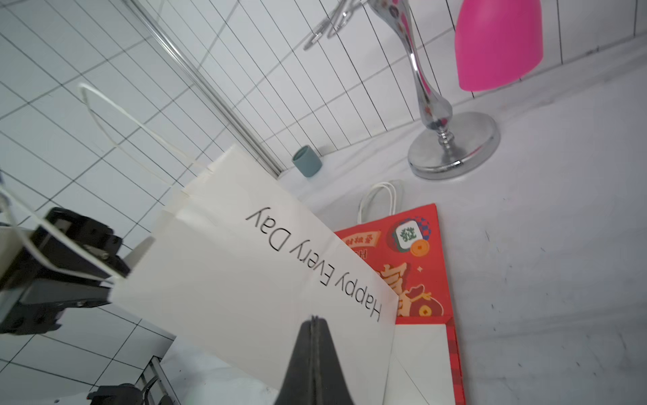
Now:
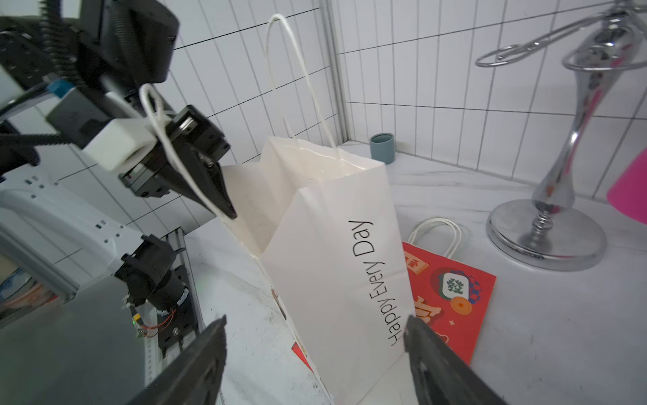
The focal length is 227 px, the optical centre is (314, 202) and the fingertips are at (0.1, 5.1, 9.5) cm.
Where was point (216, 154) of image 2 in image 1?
[107, 248]
